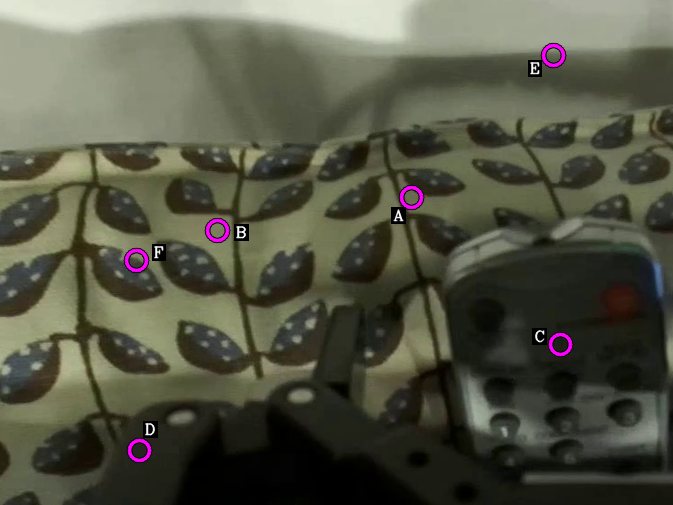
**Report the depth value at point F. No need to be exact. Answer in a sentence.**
The depth of point F is 0.17 m.

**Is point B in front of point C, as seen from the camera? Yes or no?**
no

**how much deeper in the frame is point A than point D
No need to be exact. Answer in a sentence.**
Taking point D as the reference, point A is farther away by 0.08 m.

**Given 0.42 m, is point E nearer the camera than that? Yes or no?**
yes

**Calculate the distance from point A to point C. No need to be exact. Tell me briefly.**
Straight-line distance, point A to point C: 0.06 m.

